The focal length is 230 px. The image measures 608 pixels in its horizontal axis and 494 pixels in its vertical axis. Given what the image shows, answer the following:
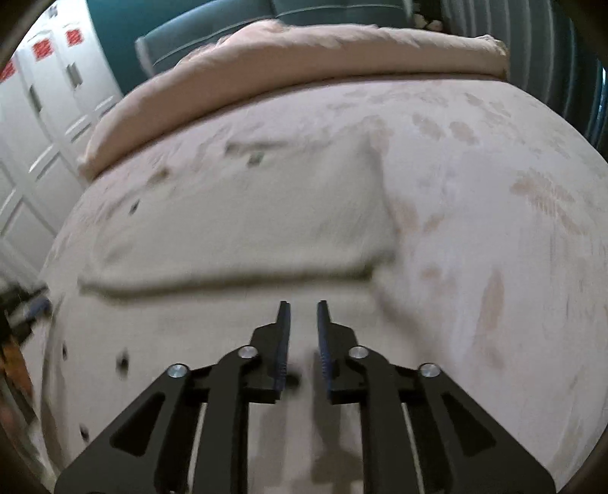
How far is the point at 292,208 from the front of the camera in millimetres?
217

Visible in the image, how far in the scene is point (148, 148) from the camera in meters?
0.537

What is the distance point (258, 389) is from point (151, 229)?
28.1 cm

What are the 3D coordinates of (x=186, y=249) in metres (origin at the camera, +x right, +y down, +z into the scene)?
(-0.122, 0.003, 0.221)

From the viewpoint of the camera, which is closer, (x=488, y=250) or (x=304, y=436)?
(x=304, y=436)

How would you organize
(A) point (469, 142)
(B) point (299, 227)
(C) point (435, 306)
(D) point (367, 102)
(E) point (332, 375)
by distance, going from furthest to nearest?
(D) point (367, 102)
(A) point (469, 142)
(B) point (299, 227)
(C) point (435, 306)
(E) point (332, 375)

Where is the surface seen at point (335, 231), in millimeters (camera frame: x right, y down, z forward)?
(26, -12, 188)

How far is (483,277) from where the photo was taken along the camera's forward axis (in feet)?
0.472

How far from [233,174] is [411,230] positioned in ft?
0.732

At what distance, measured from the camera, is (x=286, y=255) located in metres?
0.185

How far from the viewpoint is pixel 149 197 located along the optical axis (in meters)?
0.321

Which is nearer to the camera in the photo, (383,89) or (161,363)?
(161,363)

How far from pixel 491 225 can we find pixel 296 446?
0.780ft

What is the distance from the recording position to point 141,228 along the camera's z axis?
271mm

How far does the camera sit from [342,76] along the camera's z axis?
1.693 ft

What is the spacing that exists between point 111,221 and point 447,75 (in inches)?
38.74

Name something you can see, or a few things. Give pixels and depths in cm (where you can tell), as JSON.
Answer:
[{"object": "rolled pink duvet", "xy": [304, 49], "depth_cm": 44.8}, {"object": "sweater", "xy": [247, 220], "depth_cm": 22.3}, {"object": "teal headboard", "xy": [227, 22]}]

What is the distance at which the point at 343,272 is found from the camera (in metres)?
0.162
